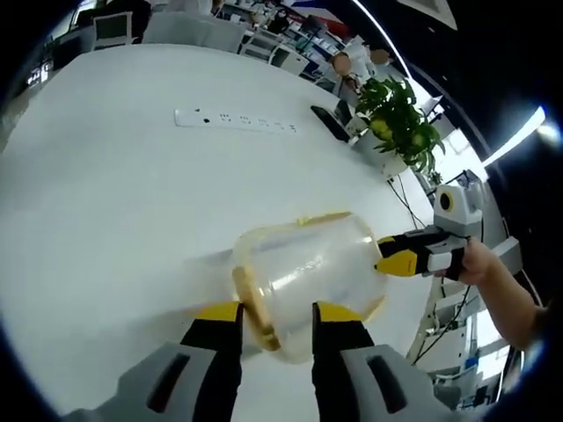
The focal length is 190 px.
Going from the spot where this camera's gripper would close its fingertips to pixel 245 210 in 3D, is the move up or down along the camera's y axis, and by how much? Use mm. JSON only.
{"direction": "up", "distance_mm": 60}

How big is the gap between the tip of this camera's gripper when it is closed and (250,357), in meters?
0.093

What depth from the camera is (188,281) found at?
0.155 m

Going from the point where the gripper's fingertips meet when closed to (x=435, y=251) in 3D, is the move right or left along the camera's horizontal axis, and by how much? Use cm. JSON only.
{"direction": "right", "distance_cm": 18.3}

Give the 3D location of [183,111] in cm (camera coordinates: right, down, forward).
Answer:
(-16.1, -18.3, 24.9)

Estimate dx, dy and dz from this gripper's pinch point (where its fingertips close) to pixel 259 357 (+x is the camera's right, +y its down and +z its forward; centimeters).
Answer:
(-1.6, 9.0, 2.6)

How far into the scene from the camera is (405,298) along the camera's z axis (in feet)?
1.117

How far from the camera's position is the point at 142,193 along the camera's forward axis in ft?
0.536

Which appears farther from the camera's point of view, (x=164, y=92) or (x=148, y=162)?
(x=164, y=92)

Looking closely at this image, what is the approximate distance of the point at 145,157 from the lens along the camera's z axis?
7.14 inches

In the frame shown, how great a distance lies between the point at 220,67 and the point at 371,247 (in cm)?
61.5

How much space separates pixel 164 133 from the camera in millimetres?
212

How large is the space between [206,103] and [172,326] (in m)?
0.360

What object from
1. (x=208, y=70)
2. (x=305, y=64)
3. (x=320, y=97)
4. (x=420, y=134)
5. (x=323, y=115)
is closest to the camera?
(x=208, y=70)

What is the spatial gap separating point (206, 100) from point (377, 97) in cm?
53.3

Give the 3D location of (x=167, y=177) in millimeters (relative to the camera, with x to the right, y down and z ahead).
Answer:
(-130, -49, 189)

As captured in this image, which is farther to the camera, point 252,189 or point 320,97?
point 320,97

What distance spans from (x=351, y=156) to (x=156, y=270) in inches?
22.21

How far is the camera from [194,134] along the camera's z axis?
24.0 cm

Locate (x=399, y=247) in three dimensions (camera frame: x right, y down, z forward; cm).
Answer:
(17.2, 4.1, 21.9)

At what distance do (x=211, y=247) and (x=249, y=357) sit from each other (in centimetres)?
12.1

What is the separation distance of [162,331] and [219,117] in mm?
327

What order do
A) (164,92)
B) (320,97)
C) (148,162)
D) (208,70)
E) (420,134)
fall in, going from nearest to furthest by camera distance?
(148,162)
(164,92)
(208,70)
(420,134)
(320,97)

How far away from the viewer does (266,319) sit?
0.358 ft

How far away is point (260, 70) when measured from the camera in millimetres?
551

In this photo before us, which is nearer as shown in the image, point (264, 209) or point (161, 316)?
point (161, 316)

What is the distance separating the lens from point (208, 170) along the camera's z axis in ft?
0.738
